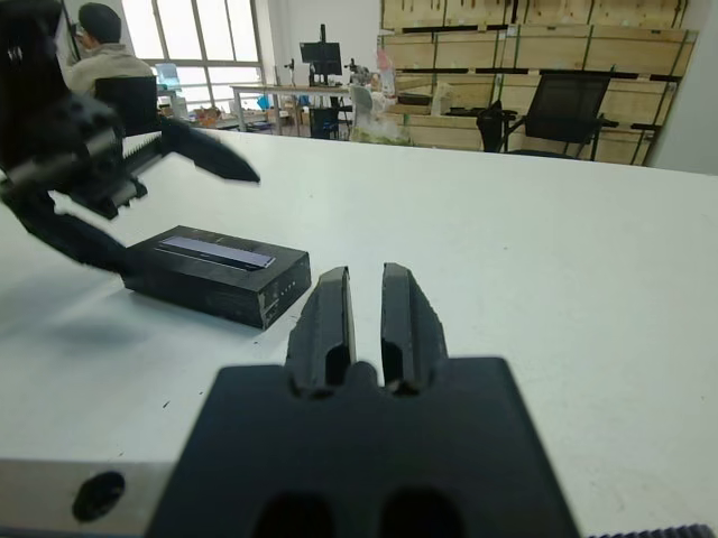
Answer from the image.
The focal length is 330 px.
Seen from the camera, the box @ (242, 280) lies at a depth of 19.1 centimeters.
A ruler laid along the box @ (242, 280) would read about 11.0 centimeters.
